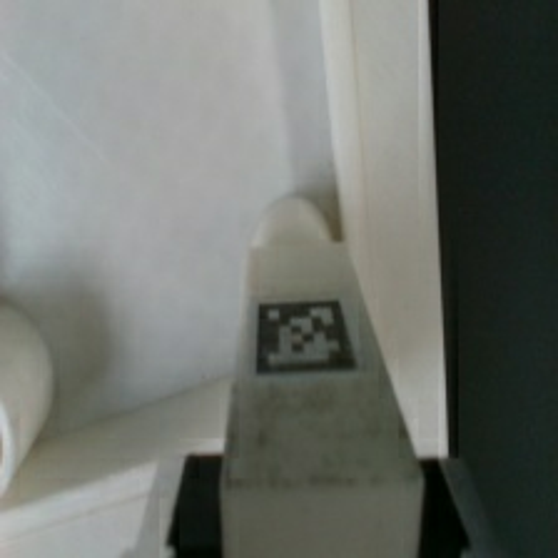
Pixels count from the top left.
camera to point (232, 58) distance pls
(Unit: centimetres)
13.6 centimetres
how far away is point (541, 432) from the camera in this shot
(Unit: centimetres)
16.9 centimetres
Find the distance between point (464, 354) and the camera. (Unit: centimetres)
16.1 centimetres
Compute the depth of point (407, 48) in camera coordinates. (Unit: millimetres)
113 millimetres
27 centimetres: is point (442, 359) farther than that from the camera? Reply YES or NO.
NO
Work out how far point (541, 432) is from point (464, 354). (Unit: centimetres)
4.3 centimetres
